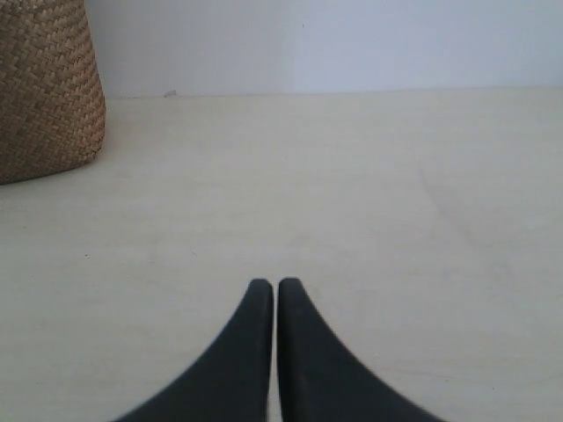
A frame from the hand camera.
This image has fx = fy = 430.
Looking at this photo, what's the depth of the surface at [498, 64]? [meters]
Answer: 0.635 m
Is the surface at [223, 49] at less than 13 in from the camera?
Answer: no
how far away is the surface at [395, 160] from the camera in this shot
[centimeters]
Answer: 50.2 cm
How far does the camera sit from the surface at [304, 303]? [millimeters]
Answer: 100 mm
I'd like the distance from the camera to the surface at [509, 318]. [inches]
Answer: 12.5 in
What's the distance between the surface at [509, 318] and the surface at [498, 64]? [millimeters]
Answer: 448 mm
